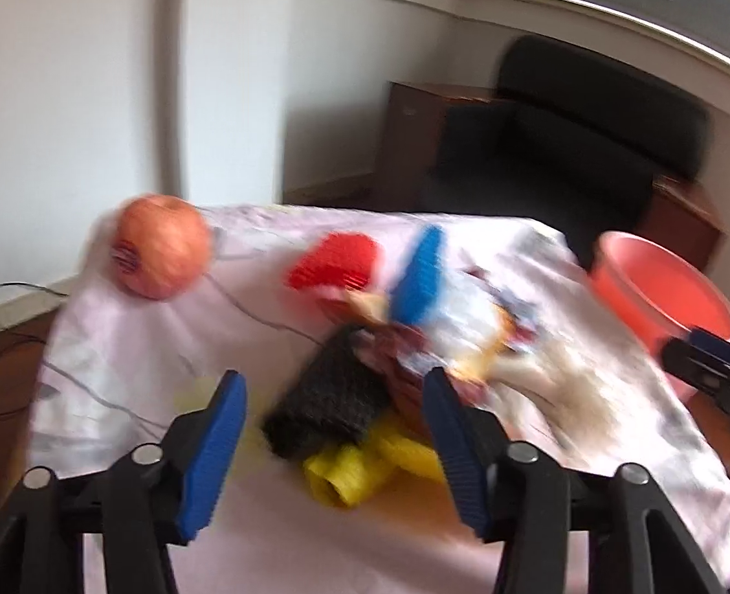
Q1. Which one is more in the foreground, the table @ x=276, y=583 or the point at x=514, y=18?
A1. The table @ x=276, y=583

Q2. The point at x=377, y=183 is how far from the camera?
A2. About 1.133 meters

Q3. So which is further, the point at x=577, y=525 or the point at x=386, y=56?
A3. The point at x=386, y=56

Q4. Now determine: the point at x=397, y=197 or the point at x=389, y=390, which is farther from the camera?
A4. The point at x=397, y=197

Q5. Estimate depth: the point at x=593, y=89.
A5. About 1.038 meters

